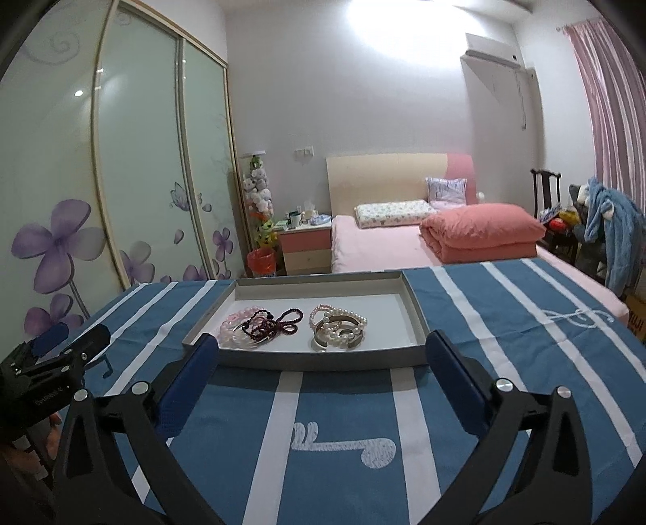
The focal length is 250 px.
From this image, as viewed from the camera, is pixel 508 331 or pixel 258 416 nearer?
pixel 258 416

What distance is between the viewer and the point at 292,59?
1.834 m

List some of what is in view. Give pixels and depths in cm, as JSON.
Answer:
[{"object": "jewelry tray", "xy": [412, 301], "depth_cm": 36.3}]

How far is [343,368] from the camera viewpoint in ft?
0.883

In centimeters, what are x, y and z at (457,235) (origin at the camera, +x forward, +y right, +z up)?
(111.7, 67.3, 13.5)

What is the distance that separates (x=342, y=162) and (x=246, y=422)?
2230 mm

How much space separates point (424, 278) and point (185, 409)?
0.470 m

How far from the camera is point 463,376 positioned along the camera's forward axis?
0.230 feet

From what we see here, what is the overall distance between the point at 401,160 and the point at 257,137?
1381mm

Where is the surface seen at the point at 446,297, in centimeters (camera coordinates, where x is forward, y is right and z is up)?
(39.1, 21.3, -6.0)

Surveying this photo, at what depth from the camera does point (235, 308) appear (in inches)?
17.13

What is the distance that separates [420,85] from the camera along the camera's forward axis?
184.8 centimetres

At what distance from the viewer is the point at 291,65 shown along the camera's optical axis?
1.859 m

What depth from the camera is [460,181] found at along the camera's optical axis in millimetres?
2036

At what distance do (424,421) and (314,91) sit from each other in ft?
8.218

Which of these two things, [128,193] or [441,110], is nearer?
[128,193]

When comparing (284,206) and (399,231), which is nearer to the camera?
(399,231)

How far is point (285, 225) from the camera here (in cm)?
216.0
